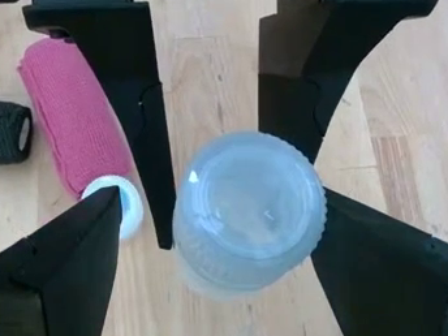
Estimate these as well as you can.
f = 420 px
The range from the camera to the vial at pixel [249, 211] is 8.3 centimetres.
